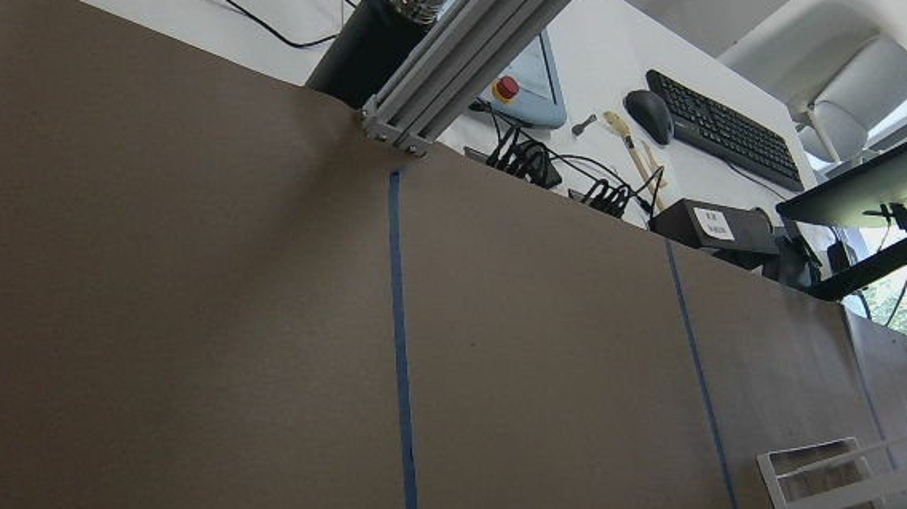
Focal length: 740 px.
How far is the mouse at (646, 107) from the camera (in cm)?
126.7
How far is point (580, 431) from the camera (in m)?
0.67
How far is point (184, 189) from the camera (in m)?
0.53
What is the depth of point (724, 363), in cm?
87.2
